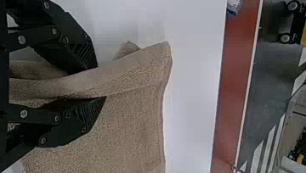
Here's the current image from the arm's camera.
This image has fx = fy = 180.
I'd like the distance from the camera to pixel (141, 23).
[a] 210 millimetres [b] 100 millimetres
a
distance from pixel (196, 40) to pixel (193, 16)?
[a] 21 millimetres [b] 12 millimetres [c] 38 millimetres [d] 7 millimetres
c
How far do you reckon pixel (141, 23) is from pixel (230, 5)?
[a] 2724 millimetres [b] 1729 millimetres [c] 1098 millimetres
b
